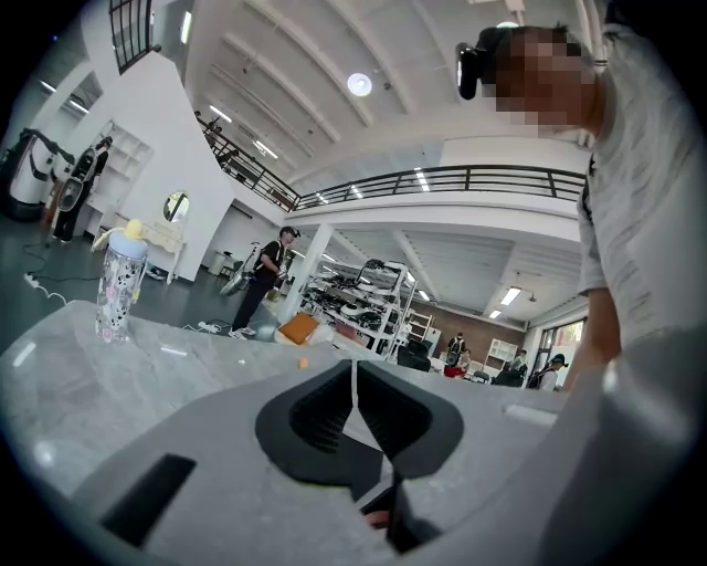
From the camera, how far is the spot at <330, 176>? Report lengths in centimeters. 578.1 centimeters
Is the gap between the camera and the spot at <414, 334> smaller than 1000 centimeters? yes
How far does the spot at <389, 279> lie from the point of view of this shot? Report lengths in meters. 2.531 meters
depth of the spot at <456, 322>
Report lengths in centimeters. 532.1 centimeters
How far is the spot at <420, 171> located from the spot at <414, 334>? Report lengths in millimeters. 5335 millimeters
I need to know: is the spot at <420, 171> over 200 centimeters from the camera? yes
